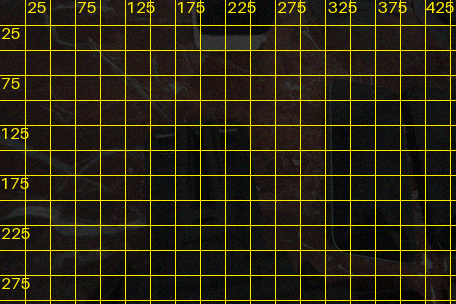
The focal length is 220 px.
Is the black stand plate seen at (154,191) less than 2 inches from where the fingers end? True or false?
false
